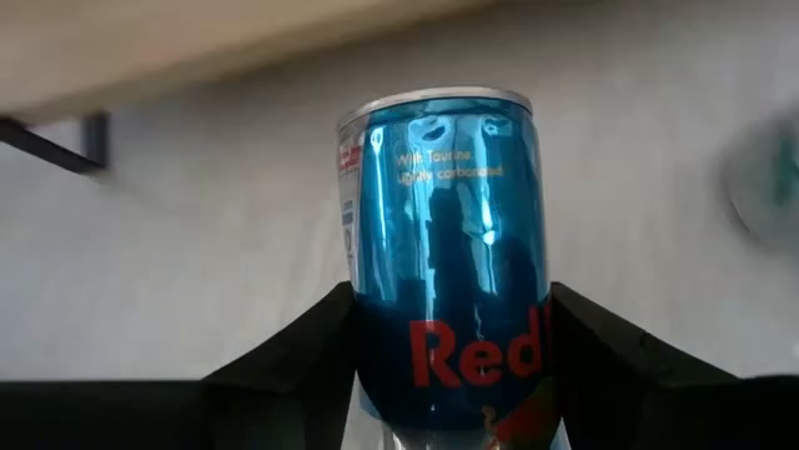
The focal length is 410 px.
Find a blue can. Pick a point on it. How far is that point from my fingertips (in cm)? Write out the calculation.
Where the fingertips would meet: at (440, 299), depth ≈ 11.0 cm
Blue can: at (442, 201), depth ≈ 8.1 cm
Ahead = object depth - fingertip depth = 8.1 - 11.0 = -2.9 cm
Right of the fingertips ≈ -0.2 cm
Down from the fingertips ≈ -2.4 cm
Straight-line distance = √(ahead² + right² + down²) = √((-2.9)² + (-0.2)² + (-2.4)²) = 3.8 cm
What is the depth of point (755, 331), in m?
0.14
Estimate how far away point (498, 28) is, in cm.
18.3
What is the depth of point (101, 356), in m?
0.16
